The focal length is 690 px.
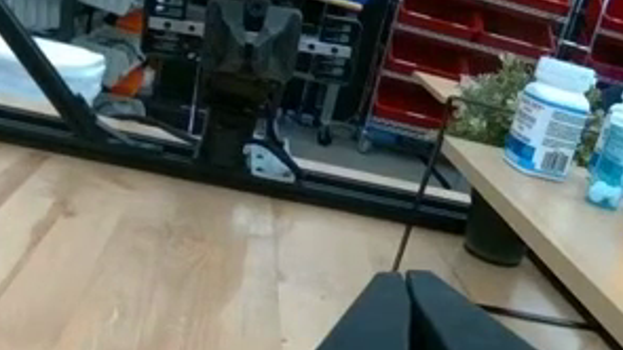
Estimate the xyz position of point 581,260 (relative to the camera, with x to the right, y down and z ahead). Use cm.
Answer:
(13.3, 4.2, 33.0)

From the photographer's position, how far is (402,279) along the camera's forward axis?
10.2cm

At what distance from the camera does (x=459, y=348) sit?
7.6cm

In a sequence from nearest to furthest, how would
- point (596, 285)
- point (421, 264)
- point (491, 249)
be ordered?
point (596, 285), point (421, 264), point (491, 249)

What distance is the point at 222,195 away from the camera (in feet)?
2.415

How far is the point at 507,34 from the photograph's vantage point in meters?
4.445

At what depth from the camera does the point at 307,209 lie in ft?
2.479

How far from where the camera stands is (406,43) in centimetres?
443.0

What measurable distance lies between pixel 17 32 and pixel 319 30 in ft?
1.035

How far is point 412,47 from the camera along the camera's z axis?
443.1 cm

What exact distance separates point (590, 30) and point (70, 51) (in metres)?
3.537

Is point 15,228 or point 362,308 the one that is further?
point 15,228

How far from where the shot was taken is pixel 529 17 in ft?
14.547

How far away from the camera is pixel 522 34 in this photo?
4454 millimetres

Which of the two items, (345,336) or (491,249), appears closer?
(345,336)

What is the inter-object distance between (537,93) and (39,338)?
1.214 ft

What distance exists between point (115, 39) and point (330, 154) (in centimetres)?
159.0

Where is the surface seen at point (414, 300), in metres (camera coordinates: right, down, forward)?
(0.014, 0.017, 0.092)

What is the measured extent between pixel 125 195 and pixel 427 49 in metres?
3.976

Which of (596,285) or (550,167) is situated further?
(550,167)

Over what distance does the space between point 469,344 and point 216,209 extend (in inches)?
24.63

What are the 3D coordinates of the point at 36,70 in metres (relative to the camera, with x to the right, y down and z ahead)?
(-0.280, -0.107, 0.708)

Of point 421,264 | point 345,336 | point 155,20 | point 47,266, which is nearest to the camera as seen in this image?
point 345,336
